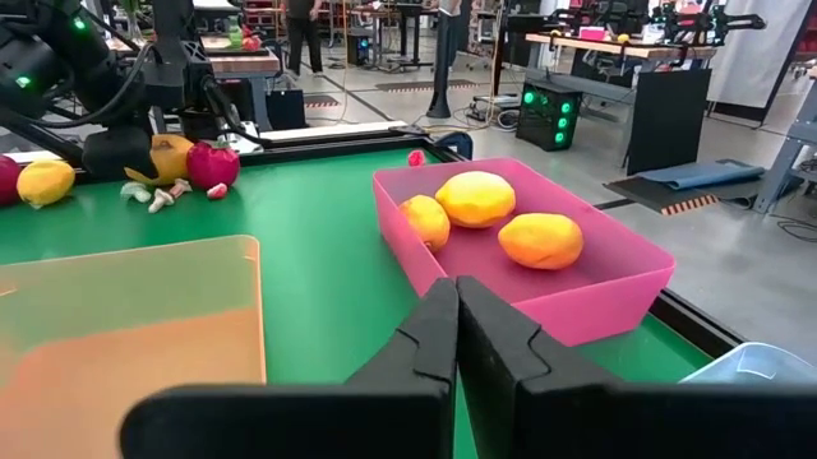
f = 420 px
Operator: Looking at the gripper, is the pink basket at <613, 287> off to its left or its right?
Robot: Right.
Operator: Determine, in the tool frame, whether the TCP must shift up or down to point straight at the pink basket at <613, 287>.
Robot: Down.
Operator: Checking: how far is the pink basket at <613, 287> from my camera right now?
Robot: ~29.4 centimetres.
